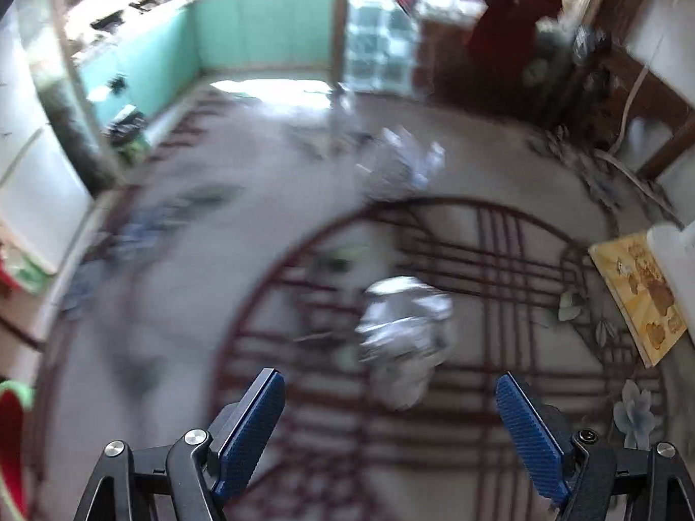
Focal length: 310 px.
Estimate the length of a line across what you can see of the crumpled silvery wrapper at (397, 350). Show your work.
Actual size ≈ 8.6 cm
Endpoints: (382, 402), (419, 280)
Size in the image = sqrt((419 - 382)^2 + (402 - 280)^2) = 127 px
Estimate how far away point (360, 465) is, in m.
0.18
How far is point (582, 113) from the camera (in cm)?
62.0
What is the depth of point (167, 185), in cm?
26.6
